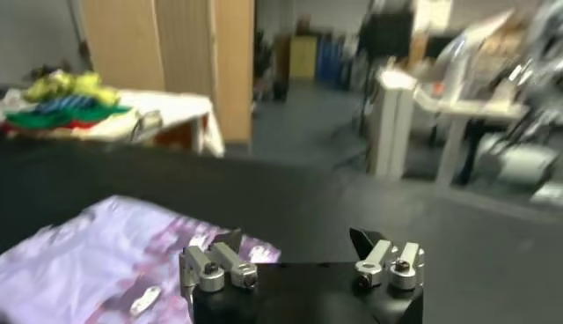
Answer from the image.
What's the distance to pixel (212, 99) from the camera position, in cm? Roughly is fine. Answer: Approximately 225 centimetres.
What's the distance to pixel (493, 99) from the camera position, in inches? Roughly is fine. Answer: Around 45 inches.
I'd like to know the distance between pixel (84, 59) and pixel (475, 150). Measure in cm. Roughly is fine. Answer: Looks like 435 centimetres.
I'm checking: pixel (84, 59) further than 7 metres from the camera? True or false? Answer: false
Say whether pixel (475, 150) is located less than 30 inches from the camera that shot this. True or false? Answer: false
